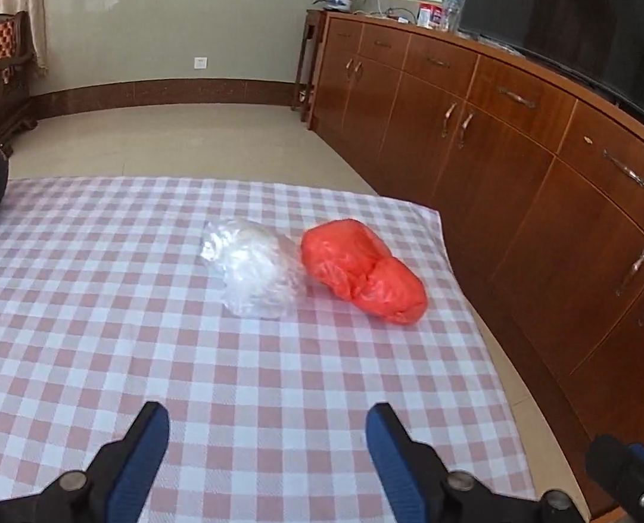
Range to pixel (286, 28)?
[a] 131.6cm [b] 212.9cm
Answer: [b]
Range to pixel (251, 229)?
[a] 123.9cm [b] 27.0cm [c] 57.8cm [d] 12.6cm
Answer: [b]
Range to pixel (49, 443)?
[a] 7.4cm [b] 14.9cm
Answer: [b]
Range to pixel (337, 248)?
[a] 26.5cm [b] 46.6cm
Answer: [a]
